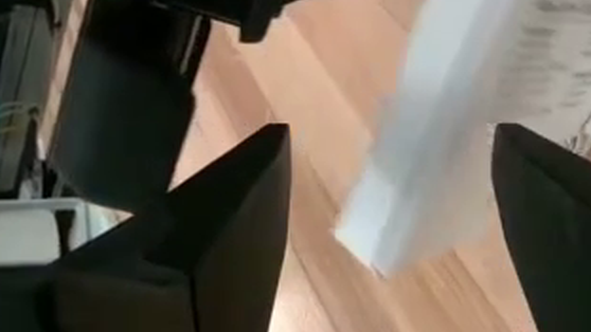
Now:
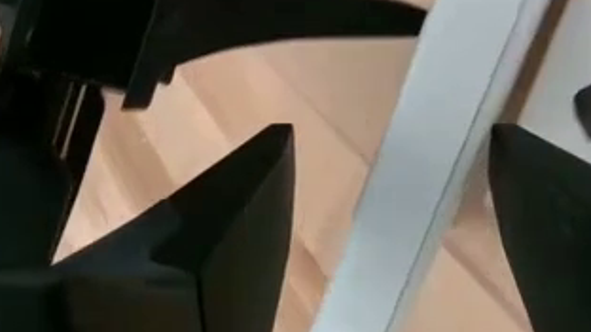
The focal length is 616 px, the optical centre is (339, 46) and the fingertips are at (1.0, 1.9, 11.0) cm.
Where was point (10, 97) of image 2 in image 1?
[139, 25]
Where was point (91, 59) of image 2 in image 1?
out of view
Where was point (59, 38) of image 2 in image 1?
out of view
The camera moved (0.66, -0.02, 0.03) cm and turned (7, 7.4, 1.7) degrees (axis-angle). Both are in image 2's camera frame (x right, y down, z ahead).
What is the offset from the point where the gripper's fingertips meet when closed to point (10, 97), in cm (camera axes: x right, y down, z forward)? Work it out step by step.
Match in image 1: (139, 25)
Lens distortion: small
Corrected for the turn = (139, 25) rotated by (-7, -7.4, -1.7) degrees = (46, 109)
Parallax in x = 46 − 10 = 36 px
Pixels from centre = 46 − 339 = -293 px
Depth = (focal length × move right − pixels from centre × move ahead) / parallax = (616 × 0.66 − (-293) × 0.03) / 36 = (406.56 − (-8.79)) / 36 = 415.35 / 36 = 11.5 cm
Right of the camera = (x − centre x) × depth / focal length = (10 − 339) × 11.5 / 616 = -6.1 cm
Down from the camera = (y − centre y) × depth / focal length = (97 − 46) × 11.5 / 616 = 1.0 cm
Offset = (right, down, depth) − fingertips = (-6.1, 1.0, 11.5) − (1.0, 1.9, 11.0) = (-7.1, -0.9, 0.5) cm
Between the fingers? no
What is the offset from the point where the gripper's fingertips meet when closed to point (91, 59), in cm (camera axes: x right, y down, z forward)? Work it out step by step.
Match in image 1: out of view, so can't triangulate
Depth ≈ 11.4 cm
Right of the camera = (x − centre x) × depth / focal length = (91 − 339) × 11.4 / 616 = -4.6 cm
Down from the camera = (y − centre y) × depth / focal length = (59 − 46) × 11.4 / 616 = 0.2 cm
Offset = (right, down, depth) − fingertips = (-4.6, 0.2, 11.4) − (1.0, 1.9, 11.0) = (-5.6, -1.7, 0.4) cm
Between the fingers? no
